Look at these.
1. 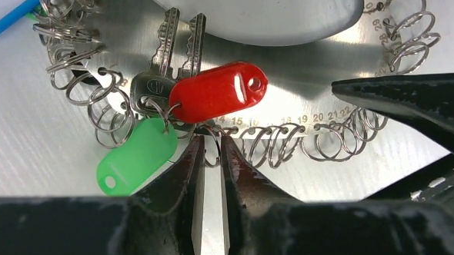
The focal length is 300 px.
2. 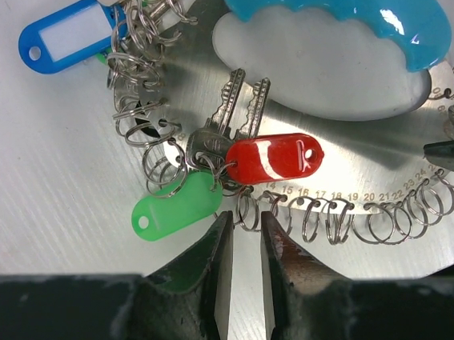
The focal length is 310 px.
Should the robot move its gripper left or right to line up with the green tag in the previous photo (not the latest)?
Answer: left
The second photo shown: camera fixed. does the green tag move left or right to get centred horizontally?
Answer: right
